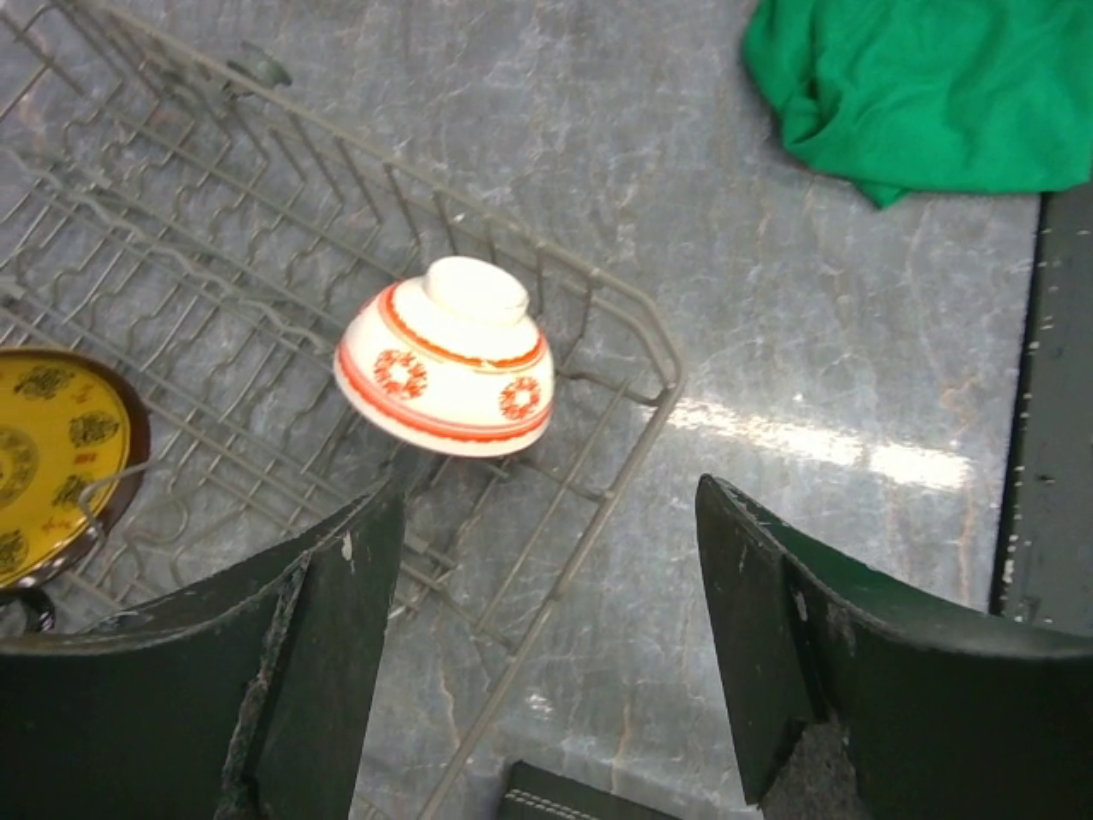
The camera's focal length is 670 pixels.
Input: Hey, how wide's the bowl at 446,363?
Options: 19.7 cm | 13.5 cm | 6.3 cm | 9.2 cm
Output: 9.2 cm
Input: Which would the camera see as farther away: the dish rack at 198,234 or the bowl at 446,363?
Options: the bowl | the dish rack
Output: the dish rack
Input: Where along the depth axis is the yellow-patterned plate at 74,419, counting from the camera?
Options: 34.5 cm | 159.4 cm | 74.2 cm | 16.0 cm
Output: 34.5 cm
